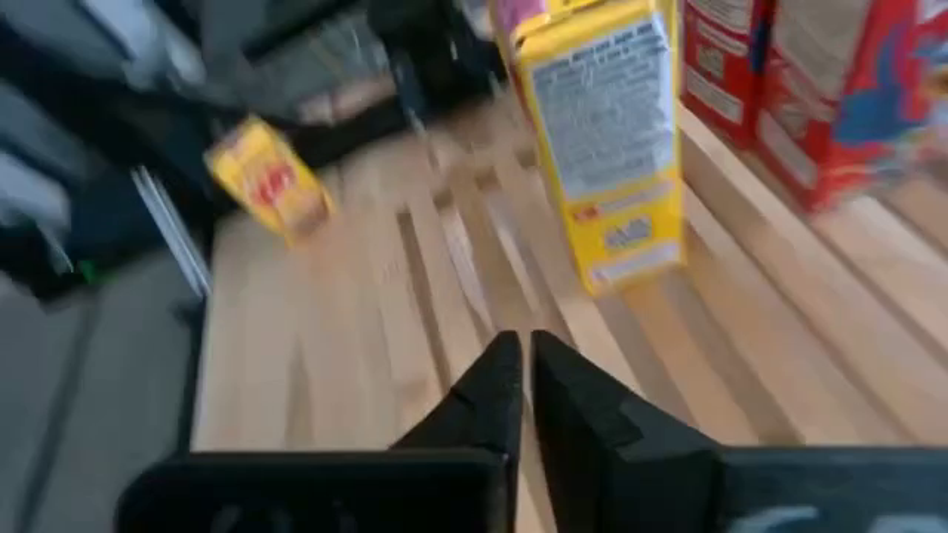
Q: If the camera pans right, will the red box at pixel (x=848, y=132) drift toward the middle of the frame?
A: Yes.
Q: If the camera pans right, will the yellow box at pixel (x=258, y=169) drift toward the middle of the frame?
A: No.
